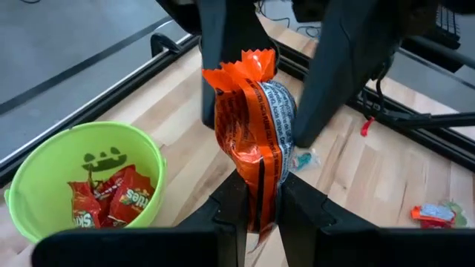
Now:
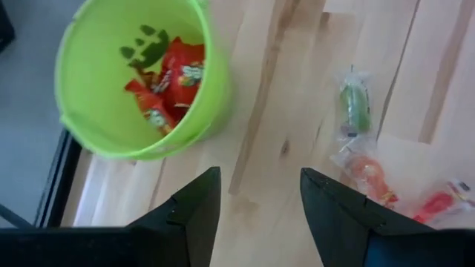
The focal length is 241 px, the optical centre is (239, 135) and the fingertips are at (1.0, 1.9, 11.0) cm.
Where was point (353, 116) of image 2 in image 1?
out of view
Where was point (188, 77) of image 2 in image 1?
[128, 198]
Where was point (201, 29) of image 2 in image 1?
[156, 172]
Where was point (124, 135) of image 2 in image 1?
[45, 223]
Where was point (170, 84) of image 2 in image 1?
[111, 197]
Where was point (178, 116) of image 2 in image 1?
[103, 224]
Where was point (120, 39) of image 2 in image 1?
[91, 148]
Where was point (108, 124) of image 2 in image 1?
[36, 208]
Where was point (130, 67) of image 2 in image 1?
[84, 168]
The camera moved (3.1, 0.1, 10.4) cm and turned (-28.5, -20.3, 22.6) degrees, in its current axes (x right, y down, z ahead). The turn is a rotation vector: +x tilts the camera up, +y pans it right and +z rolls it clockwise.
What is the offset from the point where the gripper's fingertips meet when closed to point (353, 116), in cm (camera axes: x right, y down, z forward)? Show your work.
Same point in image 1: out of view, so can't triangulate
Depth: about 24.1 cm
Right of the camera = (x - centre x) * depth / focal length = (353 - 239) * 24.1 / 241 = 11.4 cm
Down from the camera = (y - centre y) * depth / focal length = (116 - 135) * 24.1 / 241 = -1.9 cm
Offset = (right, down, depth) - fingertips = (11.4, -1.9, 24.1) - (1.0, 1.9, 11.0) = (10.4, -3.8, 13.1) cm
Between the fingers? no
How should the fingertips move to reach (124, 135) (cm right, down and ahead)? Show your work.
Same point in image 1: (45, 223)
Lens distortion: small
Corrected for the turn = (45, 223) rotated by (28.5, 20.3, -22.6) degrees = (183, 134)
Shift in x = 183 - 124 = 59 px
Pixels from centre = 183 - 239 = -56 px
Depth = (focal length * move right - pixels from centre * move ahead) / shift = (241 * 3.1 - (-56) * 10.4) / 59 = (747.1 - (-582.4)) / 59 = 1329.5 / 59 = 22.5 cm
Right of the camera = (x - centre x) * depth / focal length = (124 - 239) * 22.5 / 241 = -10.7 cm
Down from the camera = (y - centre y) * depth / focal length = (135 - 135) * 22.5 / 241 = 0.0 cm
Offset = (right, down, depth) - fingertips = (-10.7, 0.0, 22.5) - (1.0, 1.9, 11.0) = (-11.7, -1.9, 11.5) cm
Between the fingers? no
